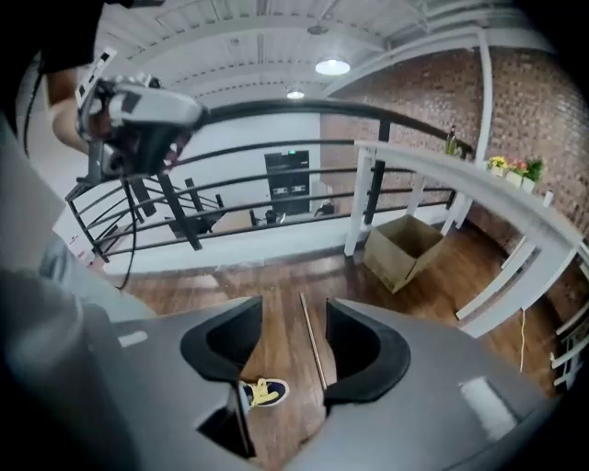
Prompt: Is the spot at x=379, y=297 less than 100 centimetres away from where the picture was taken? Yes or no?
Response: Yes

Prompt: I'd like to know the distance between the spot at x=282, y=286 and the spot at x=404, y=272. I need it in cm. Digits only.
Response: 64.9

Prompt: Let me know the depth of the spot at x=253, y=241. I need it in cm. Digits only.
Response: 96.3

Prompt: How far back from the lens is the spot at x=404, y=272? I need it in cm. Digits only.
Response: 55.1

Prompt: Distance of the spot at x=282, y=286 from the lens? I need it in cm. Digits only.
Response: 77.9

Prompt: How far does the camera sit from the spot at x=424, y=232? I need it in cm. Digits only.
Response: 73.0

